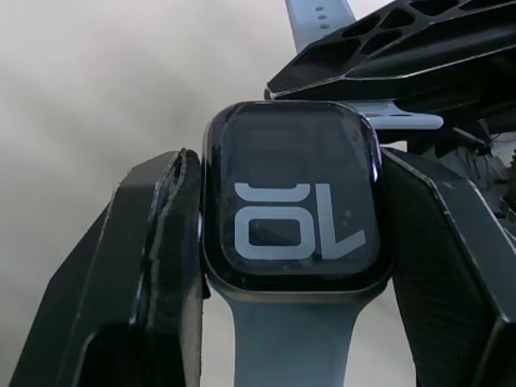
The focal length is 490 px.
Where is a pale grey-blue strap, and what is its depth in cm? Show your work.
Position in the image: (292, 347)
Opposite edges: (235, 365), (345, 365)
Span in the image = 345 − 235 = 110 px
True span ≈ 2.0 cm
Depth = focal length × true span ÷ span in the image = 490 × 2.0 ÷ 110 = 8.9 cm
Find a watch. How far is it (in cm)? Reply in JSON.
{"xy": [295, 241], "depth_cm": 8.3}
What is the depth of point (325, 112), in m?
0.101
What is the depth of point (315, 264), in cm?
8.1
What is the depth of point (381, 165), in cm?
9.4
